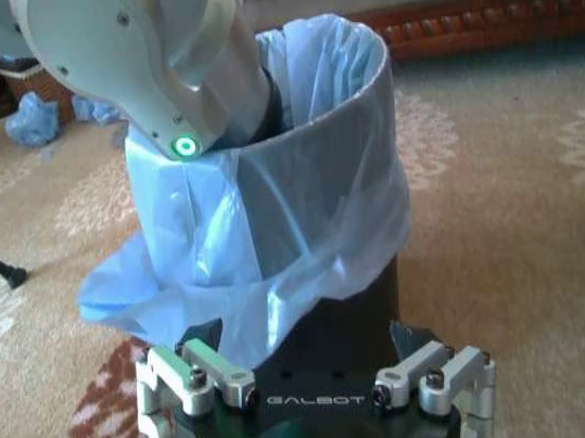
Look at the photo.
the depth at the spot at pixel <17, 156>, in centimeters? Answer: 121 centimeters
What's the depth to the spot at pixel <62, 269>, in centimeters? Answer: 67 centimeters
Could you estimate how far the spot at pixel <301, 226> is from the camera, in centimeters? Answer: 23 centimeters
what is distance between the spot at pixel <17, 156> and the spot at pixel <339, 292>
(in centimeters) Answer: 141 centimeters
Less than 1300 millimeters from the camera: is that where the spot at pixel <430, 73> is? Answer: yes
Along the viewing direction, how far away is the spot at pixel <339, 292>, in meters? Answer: 0.24 meters
